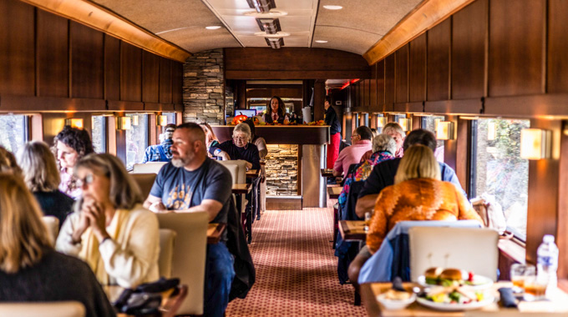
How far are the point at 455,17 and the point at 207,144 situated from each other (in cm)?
418

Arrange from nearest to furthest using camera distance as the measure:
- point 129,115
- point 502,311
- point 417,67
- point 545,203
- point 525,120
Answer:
1. point 502,311
2. point 545,203
3. point 525,120
4. point 417,67
5. point 129,115

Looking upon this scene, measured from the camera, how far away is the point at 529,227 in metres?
4.20

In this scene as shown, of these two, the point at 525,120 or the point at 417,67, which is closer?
the point at 525,120

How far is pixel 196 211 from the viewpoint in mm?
4086

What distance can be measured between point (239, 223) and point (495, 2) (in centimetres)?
255

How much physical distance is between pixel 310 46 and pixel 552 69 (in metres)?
8.51

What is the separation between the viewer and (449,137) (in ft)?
20.2

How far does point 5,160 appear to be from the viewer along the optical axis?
3.89 m

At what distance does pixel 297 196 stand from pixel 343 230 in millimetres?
6618

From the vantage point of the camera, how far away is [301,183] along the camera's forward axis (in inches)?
442

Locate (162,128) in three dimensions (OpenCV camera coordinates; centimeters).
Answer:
(-217, -54, 1135)

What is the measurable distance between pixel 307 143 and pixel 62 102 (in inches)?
223

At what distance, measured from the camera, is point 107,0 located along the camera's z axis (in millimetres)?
6234

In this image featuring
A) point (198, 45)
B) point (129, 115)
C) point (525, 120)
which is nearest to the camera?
point (525, 120)

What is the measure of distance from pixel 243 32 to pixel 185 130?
5.74m

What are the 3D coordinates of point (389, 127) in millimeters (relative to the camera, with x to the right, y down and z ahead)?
(1116, -331, 6719)

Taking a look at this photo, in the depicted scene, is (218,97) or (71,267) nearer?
(71,267)

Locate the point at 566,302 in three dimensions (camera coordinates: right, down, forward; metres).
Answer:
(1.35, 0.69, 3.05)

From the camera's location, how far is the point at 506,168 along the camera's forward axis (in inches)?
202

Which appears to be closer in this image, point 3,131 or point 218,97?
point 3,131

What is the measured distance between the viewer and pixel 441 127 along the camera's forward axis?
6297 millimetres

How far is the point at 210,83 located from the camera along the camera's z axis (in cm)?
1268
